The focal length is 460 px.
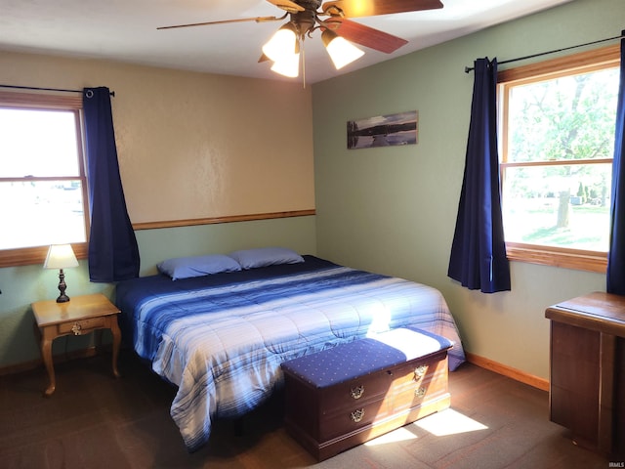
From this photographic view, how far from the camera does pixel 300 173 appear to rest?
15.9 ft

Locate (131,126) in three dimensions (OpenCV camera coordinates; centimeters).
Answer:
(-153, -91, 387)

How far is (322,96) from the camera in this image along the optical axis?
4691 millimetres

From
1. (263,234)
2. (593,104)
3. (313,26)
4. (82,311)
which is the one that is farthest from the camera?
(263,234)

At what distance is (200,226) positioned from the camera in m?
4.26

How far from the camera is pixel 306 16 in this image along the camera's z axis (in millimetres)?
2008

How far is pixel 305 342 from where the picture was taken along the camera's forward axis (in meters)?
2.61

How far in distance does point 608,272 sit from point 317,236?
2911 millimetres

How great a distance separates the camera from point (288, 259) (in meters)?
4.29

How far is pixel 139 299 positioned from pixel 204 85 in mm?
2056

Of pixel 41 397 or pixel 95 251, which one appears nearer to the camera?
pixel 41 397

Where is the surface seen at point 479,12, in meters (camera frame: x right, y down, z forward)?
(1.03, -1.37, 2.83)

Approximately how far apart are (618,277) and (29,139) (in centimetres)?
411

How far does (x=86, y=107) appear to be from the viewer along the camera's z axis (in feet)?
11.8

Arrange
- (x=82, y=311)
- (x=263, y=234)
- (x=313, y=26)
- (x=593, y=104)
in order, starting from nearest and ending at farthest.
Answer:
1. (x=313, y=26)
2. (x=593, y=104)
3. (x=82, y=311)
4. (x=263, y=234)

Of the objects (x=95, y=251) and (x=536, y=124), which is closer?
(x=536, y=124)

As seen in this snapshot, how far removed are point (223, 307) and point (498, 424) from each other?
1.77m

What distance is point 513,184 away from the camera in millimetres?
3199

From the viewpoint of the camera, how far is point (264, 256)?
4.20 metres

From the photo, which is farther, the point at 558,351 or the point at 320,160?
the point at 320,160

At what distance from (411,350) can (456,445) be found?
523mm

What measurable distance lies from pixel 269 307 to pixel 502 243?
1.62 meters

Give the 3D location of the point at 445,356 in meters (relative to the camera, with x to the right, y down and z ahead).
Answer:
(0.79, 0.72, 2.72)
